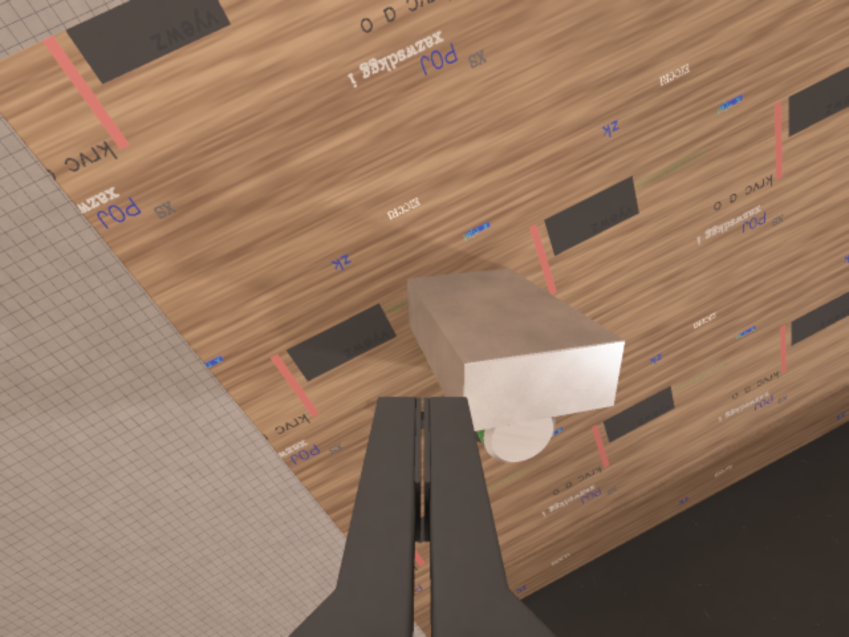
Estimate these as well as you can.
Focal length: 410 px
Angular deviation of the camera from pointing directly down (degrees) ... 26 degrees
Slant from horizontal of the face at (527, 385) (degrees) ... 0 degrees
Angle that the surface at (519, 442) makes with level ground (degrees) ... 0 degrees
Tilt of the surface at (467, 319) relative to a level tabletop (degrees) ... 90 degrees
